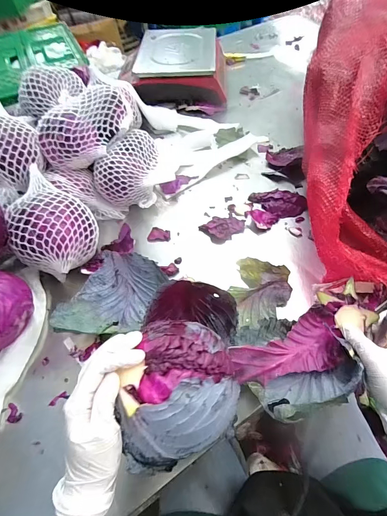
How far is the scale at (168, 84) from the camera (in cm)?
92.1
